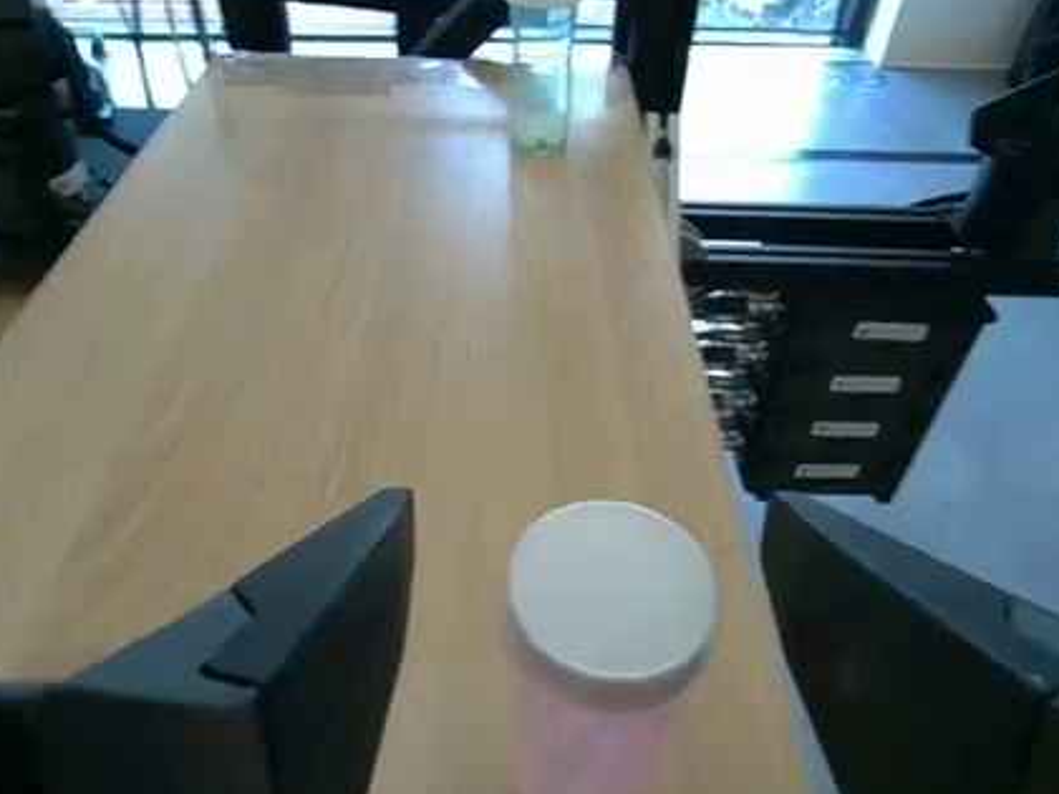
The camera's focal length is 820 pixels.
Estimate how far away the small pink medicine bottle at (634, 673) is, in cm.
9.9
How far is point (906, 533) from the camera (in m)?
1.43
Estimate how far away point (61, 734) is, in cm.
3.8
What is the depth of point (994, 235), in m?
0.50
